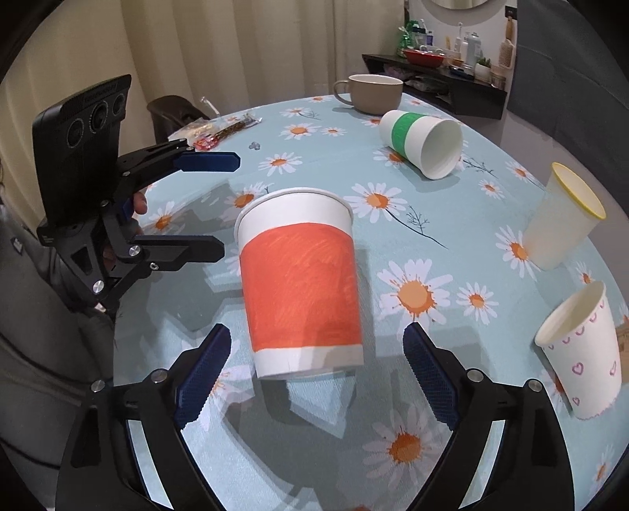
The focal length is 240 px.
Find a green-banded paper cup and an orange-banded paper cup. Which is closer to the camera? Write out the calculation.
Green-banded paper cup: pixel (423, 142), depth ≈ 20.2 cm
Orange-banded paper cup: pixel (300, 283), depth ≈ 10.4 cm
Compare the depths: 10.4 < 20.2
Closer to the camera: orange-banded paper cup
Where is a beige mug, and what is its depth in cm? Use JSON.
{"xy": [375, 92], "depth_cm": 32.2}
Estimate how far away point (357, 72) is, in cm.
92.8
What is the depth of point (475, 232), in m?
0.191
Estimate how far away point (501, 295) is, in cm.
15.1
